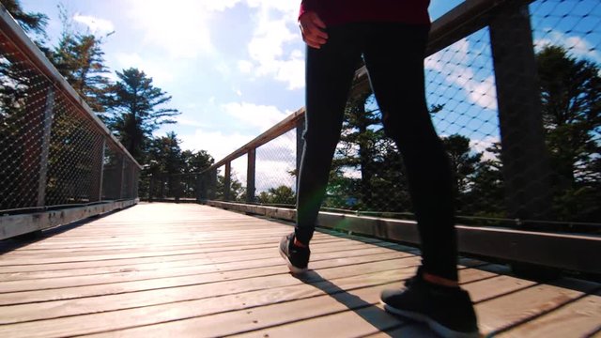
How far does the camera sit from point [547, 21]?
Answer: The camera is 1.841 m from point [547, 21].
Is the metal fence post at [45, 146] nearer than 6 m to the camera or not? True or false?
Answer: true
